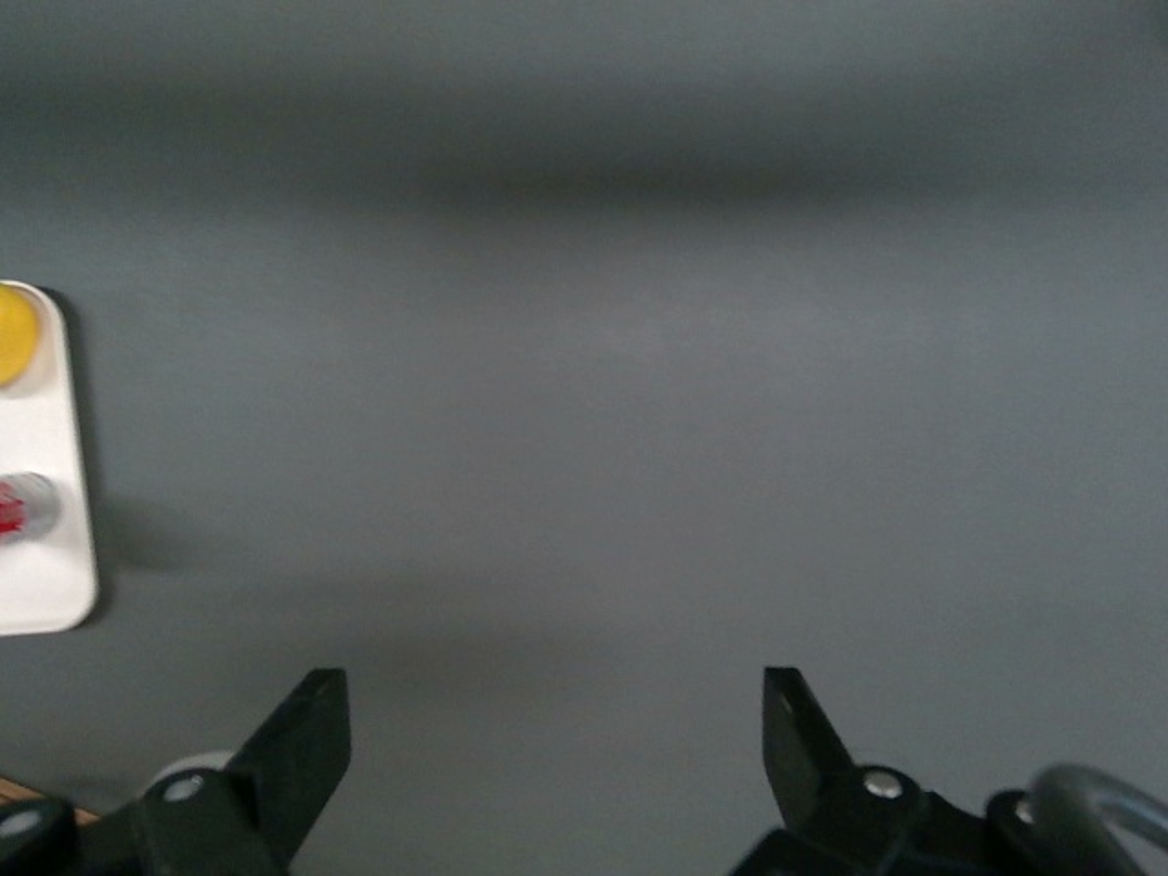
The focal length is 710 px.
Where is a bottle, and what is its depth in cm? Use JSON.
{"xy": [30, 506], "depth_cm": 51.4}
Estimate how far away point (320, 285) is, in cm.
53.4
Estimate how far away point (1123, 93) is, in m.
0.541
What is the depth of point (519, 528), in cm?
54.9
